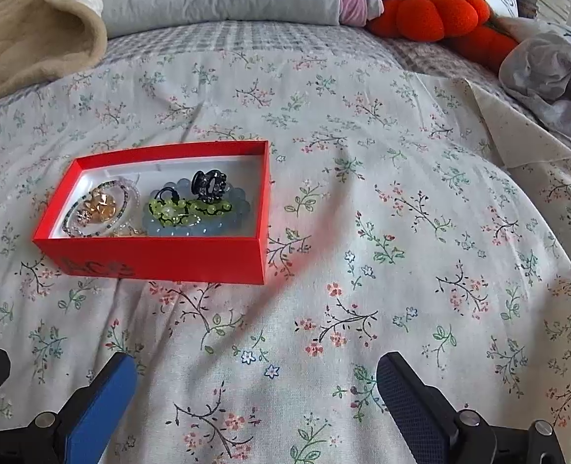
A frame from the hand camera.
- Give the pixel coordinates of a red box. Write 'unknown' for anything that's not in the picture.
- x=169, y=253
